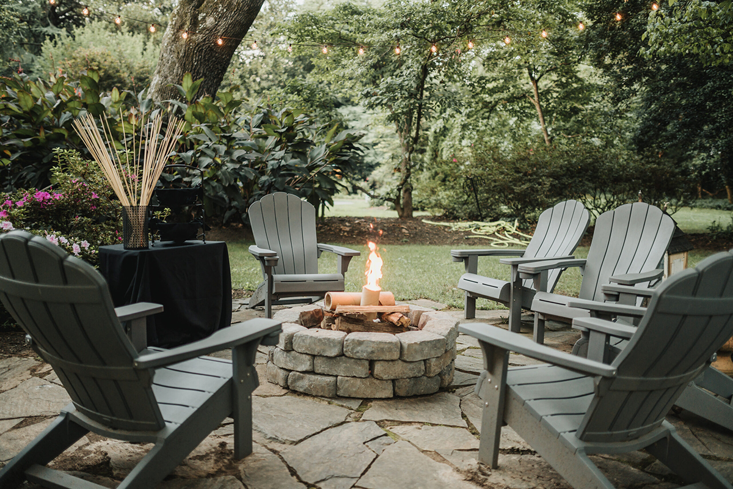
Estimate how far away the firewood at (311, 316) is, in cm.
292.4
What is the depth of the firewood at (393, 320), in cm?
272.3
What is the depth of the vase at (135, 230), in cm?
290.8
